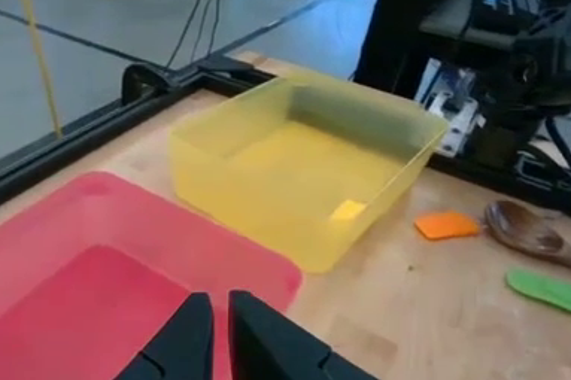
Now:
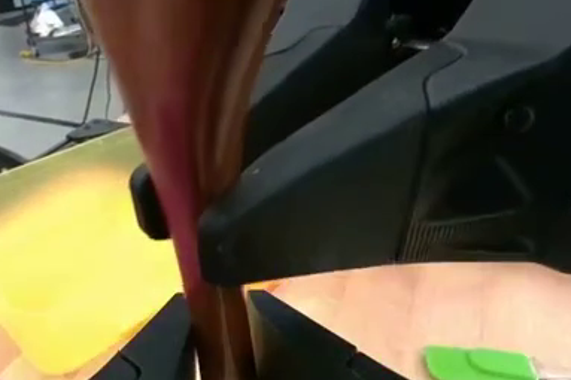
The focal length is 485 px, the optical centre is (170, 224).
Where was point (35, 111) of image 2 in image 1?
[88, 35]
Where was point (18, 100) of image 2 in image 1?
[72, 21]
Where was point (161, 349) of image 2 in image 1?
on the gripper
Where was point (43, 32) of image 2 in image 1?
out of view
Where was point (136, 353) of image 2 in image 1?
on the gripper
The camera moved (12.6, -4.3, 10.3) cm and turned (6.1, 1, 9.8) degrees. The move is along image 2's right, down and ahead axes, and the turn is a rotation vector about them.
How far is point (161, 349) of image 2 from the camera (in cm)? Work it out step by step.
Match in image 1: it moves with the camera, so can't triangulate
Depth ≈ 7.6 cm
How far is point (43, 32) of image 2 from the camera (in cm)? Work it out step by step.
Match in image 1: out of view, so can't triangulate
Depth ≈ 457.1 cm
